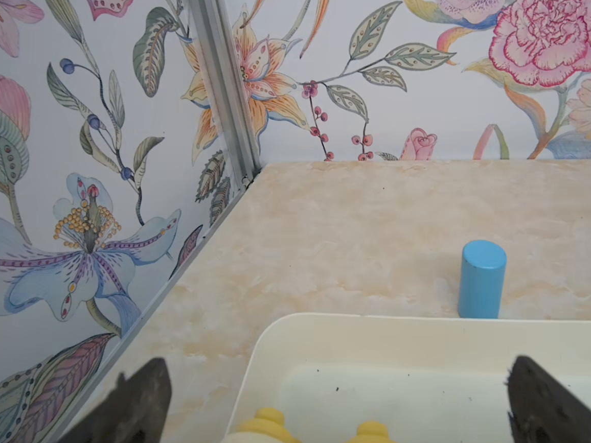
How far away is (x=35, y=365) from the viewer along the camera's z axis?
314mm

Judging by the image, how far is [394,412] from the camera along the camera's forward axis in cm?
22.1

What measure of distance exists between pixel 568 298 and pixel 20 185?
436mm

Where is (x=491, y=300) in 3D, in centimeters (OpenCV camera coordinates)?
(14.3, 5.4, 24.0)

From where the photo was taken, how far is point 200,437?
24.0 centimetres

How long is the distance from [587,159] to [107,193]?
59.8 centimetres

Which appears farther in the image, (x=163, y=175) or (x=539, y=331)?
(x=163, y=175)

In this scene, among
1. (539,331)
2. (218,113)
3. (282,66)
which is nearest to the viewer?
(539,331)

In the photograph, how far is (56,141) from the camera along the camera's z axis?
31.1 cm

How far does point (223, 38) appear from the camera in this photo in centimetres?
47.7

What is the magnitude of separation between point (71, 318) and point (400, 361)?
283mm

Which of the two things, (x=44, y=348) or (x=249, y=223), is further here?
(x=249, y=223)

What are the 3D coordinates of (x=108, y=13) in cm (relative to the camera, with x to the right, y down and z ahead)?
(-17.8, -19.0, 34.3)

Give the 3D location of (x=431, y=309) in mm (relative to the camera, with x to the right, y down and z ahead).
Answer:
(113, 67, 277)

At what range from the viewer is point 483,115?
43.9 centimetres

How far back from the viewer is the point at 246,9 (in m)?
0.465

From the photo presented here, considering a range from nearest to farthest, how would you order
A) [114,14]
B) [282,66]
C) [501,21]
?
[114,14] → [501,21] → [282,66]

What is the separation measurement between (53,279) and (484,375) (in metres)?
0.342

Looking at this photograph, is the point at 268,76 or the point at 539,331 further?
the point at 268,76

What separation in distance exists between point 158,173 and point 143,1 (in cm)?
17.8

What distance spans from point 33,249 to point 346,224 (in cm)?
27.5

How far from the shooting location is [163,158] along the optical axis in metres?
0.430

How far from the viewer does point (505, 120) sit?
17.09 inches
